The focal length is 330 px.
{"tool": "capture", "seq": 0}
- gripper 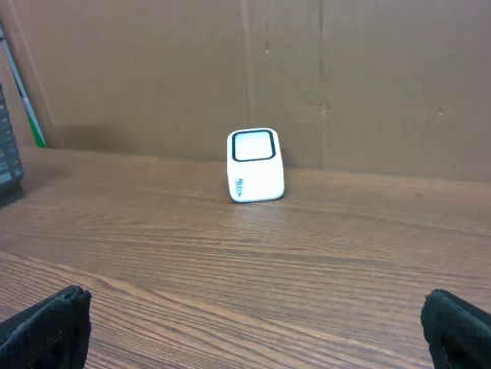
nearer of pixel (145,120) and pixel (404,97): pixel (404,97)
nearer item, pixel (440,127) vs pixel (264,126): pixel (440,127)
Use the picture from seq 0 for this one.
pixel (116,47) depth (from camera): 746 mm
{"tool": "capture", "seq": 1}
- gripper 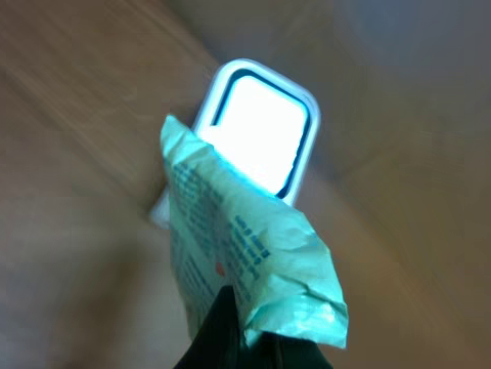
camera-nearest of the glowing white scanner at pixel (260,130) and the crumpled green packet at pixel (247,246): the crumpled green packet
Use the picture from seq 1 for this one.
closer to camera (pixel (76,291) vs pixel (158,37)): pixel (76,291)
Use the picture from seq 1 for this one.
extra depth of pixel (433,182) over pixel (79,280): 69 mm
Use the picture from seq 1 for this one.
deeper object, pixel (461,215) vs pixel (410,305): pixel (410,305)
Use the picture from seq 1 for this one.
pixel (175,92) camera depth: 313 mm
